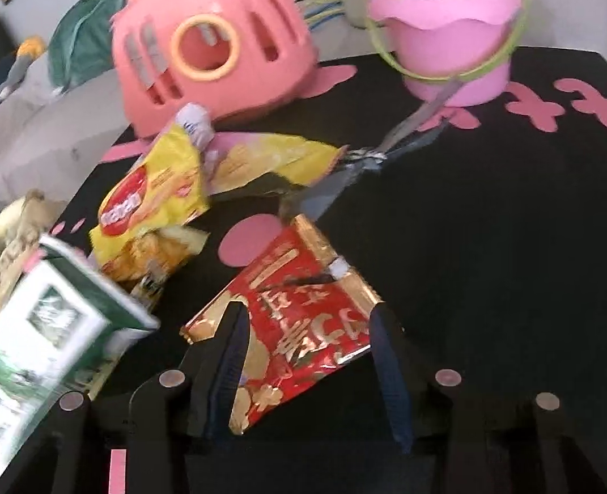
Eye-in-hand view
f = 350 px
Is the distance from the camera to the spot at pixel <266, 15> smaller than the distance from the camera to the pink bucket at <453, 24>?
nope
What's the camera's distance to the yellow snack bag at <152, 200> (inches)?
~8.7 in
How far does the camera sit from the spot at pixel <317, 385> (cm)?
~14.7 cm
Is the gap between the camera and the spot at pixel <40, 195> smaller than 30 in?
yep
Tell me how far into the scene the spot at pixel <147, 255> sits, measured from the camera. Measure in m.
~0.198 m
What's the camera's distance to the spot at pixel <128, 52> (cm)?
~24.6 cm
